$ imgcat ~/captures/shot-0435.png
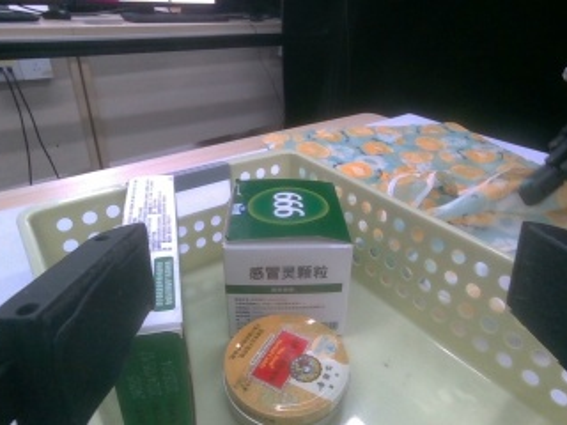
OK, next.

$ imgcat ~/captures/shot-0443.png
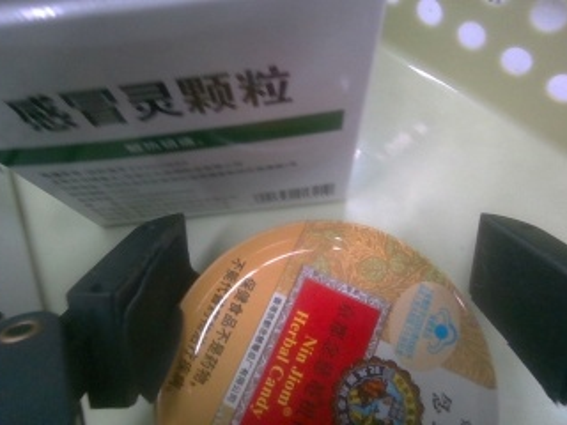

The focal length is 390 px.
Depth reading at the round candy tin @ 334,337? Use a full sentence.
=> The camera is separated from the round candy tin @ 334,337 by 8.0 cm.
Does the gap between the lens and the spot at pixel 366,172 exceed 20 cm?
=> no
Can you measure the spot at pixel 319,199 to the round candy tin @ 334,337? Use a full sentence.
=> The distance separating the spot at pixel 319,199 and the round candy tin @ 334,337 is roughly 4.6 cm.
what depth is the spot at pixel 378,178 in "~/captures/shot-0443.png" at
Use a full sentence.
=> The spot at pixel 378,178 in "~/captures/shot-0443.png" lies at roughly 12.2 cm from the camera.
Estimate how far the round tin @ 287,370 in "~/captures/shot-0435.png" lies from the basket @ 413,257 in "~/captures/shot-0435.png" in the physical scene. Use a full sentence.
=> distance from the basket @ 413,257 in "~/captures/shot-0435.png" to the round tin @ 287,370 in "~/captures/shot-0435.png" is roughly 11.5 cm
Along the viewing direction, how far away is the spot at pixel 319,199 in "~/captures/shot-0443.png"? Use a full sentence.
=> The estimated depth of the spot at pixel 319,199 in "~/captures/shot-0443.png" from the camera is 11.5 cm.
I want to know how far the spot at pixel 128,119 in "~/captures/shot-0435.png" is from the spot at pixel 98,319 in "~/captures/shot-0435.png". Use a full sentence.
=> The spot at pixel 128,119 in "~/captures/shot-0435.png" and the spot at pixel 98,319 in "~/captures/shot-0435.png" are 158.4 cm apart.
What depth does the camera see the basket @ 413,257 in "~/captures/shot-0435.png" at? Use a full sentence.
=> The basket @ 413,257 in "~/captures/shot-0435.png" lies at roughly 26.0 cm from the camera.
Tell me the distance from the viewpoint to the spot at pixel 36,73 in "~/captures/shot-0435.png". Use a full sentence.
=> Relative to the camera, the spot at pixel 36,73 in "~/captures/shot-0435.png" sits at a depth of 123.5 cm.
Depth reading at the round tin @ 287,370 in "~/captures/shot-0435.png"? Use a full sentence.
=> The round tin @ 287,370 in "~/captures/shot-0435.png" has a depth from the camera of 20.9 cm.
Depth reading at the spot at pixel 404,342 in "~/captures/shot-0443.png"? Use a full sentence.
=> The estimated depth of the spot at pixel 404,342 in "~/captures/shot-0443.png" from the camera is 7.9 cm.
